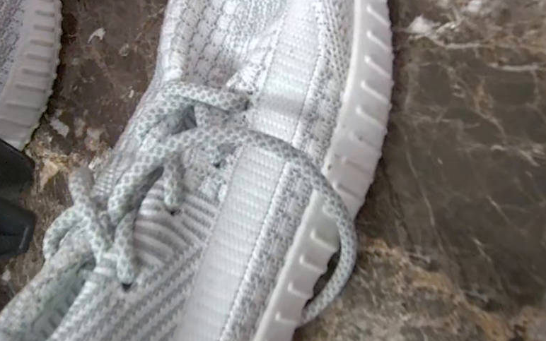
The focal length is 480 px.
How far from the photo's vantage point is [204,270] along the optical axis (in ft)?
0.467

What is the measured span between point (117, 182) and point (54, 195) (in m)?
0.128

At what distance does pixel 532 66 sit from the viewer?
15.1 cm

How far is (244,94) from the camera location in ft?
0.509

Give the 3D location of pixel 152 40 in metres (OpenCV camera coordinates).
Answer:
(-0.061, -0.062, 0.237)

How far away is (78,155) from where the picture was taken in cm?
25.0

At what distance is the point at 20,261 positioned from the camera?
0.849 ft

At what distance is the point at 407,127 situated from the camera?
0.169m

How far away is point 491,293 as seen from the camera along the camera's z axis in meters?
0.150

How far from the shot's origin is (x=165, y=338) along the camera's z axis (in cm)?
13.8

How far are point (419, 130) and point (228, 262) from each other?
0.079 metres

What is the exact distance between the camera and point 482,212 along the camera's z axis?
15.4cm

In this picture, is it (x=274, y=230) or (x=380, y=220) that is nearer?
(x=274, y=230)

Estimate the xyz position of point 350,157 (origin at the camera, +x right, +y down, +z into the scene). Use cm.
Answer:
(2.5, -0.4, 15.3)

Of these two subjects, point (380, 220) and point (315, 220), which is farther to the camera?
point (380, 220)

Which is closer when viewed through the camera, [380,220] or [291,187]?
[291,187]

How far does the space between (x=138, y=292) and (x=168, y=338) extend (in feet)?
0.049

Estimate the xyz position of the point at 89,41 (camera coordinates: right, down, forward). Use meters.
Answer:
(-0.101, -0.068, 0.260)

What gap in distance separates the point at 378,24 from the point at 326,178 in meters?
0.054

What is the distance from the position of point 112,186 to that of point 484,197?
4.61 inches

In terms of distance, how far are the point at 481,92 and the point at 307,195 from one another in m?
0.069
